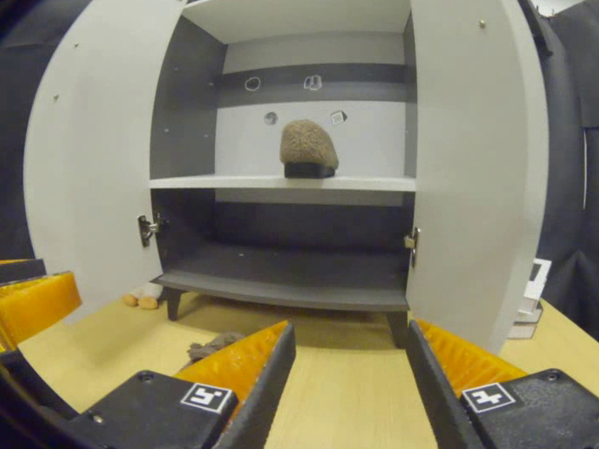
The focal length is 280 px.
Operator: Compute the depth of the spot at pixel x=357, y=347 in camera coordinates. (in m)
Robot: 0.561 m from the camera.
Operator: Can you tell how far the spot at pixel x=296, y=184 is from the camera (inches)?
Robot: It's 16.6 in away.
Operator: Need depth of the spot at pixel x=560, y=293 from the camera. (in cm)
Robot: 87.3 cm, roughly.
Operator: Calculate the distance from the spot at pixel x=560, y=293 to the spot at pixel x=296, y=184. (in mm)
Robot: Estimated: 1468 mm.
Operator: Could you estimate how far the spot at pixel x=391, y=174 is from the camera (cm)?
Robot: 67.4 cm from the camera.
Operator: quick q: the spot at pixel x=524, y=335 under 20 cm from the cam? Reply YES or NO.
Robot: NO
